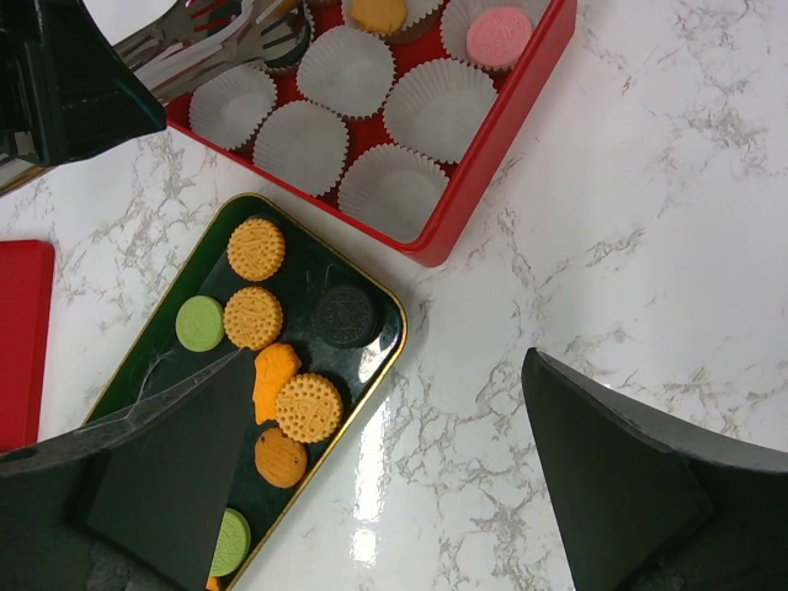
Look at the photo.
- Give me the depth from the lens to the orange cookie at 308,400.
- The depth is 331 mm.
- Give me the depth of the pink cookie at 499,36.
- The depth is 326 mm.
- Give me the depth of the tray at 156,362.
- The depth is 397 mm.
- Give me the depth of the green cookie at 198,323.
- The depth is 378 mm.
